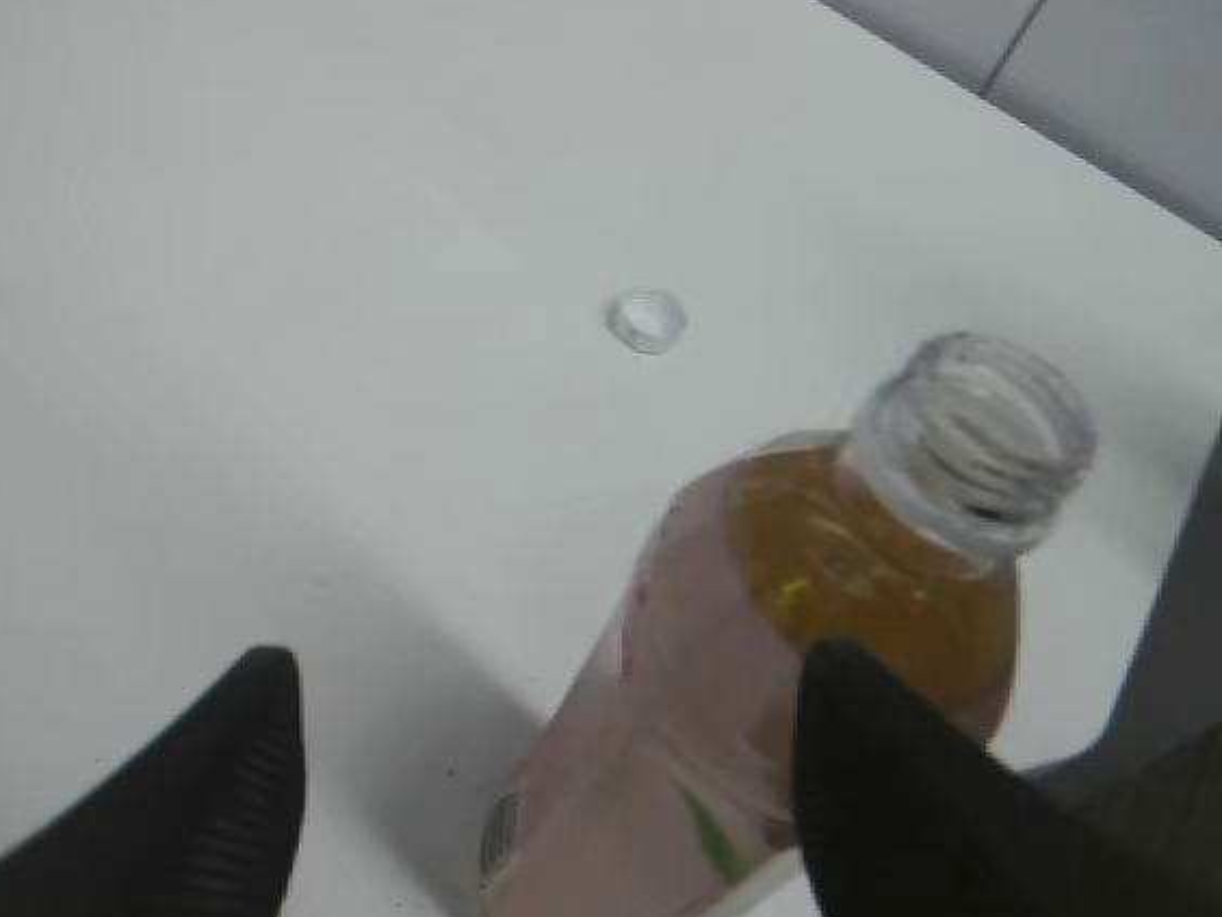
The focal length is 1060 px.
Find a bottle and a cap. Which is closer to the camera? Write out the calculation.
Bottle: pixel (748, 638), depth ≈ 16.6 cm
Cap: pixel (646, 319), depth ≈ 45.7 cm
Comparison: 16.6 < 45.7
Closer to the camera: bottle
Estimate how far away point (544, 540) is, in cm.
37.3
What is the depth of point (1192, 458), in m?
0.481
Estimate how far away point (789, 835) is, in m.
0.182
